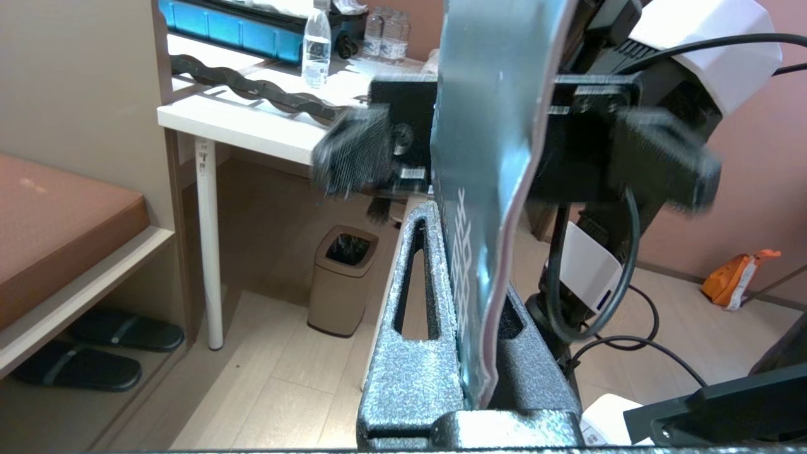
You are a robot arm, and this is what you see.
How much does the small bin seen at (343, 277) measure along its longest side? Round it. 36 centimetres.
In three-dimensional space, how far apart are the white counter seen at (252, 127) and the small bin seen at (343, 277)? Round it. 54 centimetres.
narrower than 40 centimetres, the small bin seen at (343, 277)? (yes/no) Yes.
